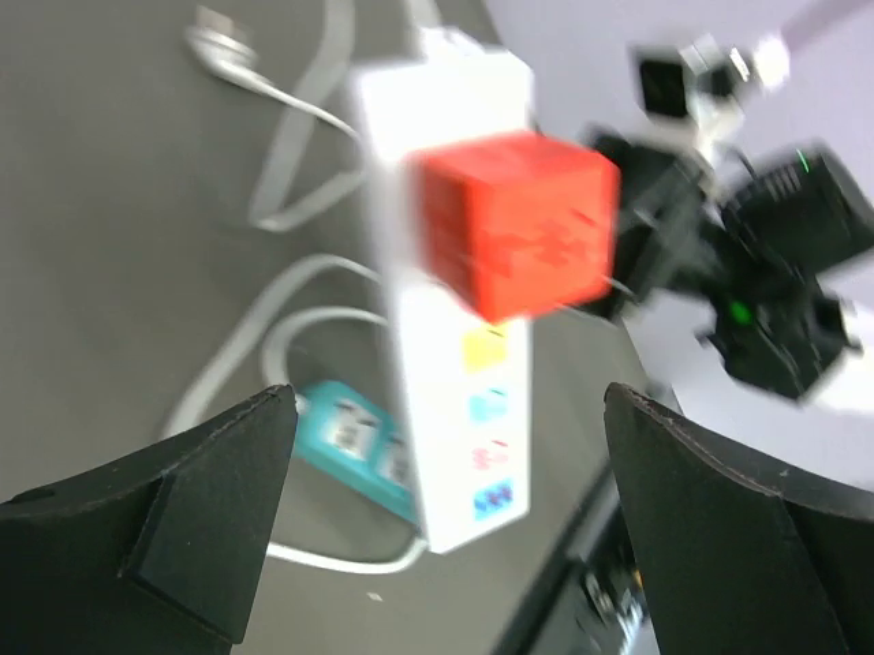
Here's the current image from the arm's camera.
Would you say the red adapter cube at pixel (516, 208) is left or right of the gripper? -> Going by the photo, right.
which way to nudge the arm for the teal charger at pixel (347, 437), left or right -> Going by the photo, left.
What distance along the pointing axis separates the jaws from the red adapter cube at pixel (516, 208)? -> It's 7.6 centimetres.
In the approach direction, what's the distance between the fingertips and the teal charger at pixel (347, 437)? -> Approx. 9.3 centimetres.
